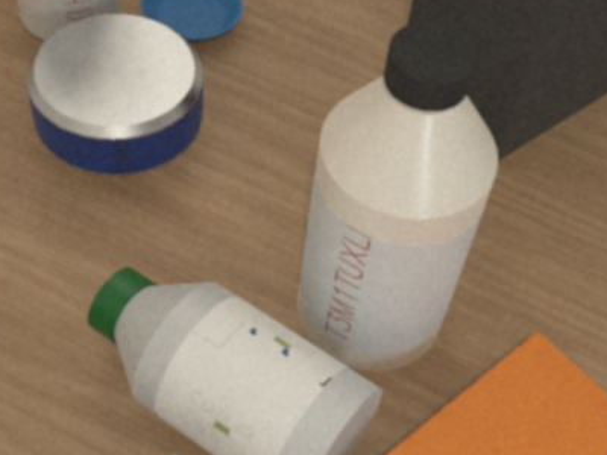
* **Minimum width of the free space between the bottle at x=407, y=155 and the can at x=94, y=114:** 9.1 cm
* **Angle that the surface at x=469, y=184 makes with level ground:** 57 deg
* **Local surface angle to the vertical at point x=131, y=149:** 0 deg
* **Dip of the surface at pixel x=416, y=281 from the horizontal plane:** 90 deg
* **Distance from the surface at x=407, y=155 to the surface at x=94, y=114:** 18.6 cm
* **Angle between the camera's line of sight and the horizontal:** 53 deg
